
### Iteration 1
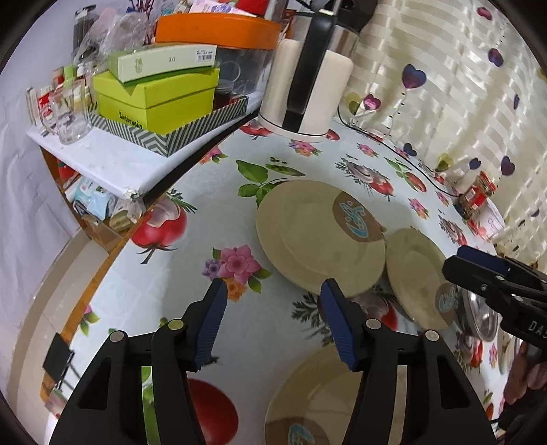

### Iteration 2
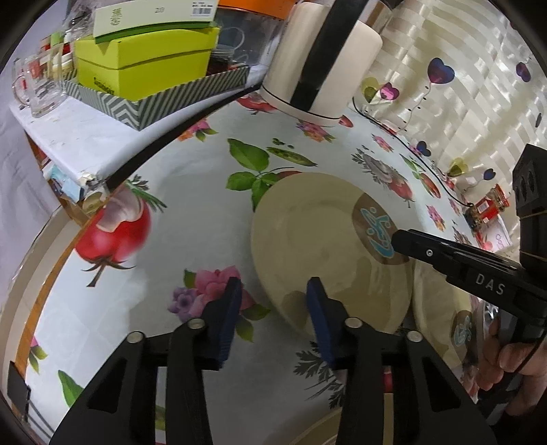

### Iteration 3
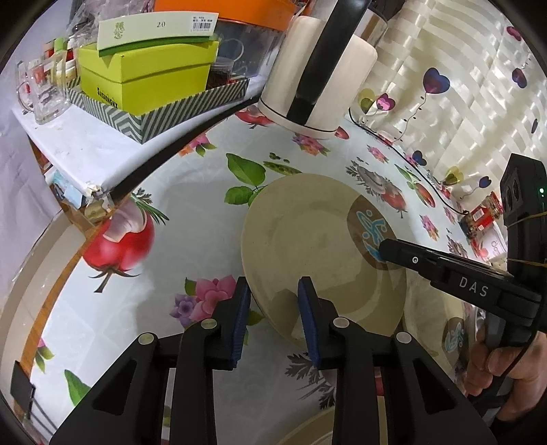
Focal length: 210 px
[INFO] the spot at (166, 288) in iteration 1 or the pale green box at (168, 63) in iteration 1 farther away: the pale green box at (168, 63) in iteration 1
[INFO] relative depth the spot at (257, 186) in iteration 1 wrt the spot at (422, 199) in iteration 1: -103 mm
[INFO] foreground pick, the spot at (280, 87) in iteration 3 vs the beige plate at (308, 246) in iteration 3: the beige plate at (308, 246) in iteration 3
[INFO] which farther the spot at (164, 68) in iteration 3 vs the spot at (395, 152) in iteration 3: the spot at (395, 152) in iteration 3
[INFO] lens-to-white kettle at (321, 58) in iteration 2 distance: 190 mm
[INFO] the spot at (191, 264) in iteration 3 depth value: 140 mm
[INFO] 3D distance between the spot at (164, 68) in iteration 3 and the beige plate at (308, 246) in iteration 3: 255 mm
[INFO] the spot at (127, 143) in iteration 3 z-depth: 181 mm
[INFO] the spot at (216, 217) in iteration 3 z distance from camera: 167 mm
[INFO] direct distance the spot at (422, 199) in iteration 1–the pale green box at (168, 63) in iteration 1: 513 mm
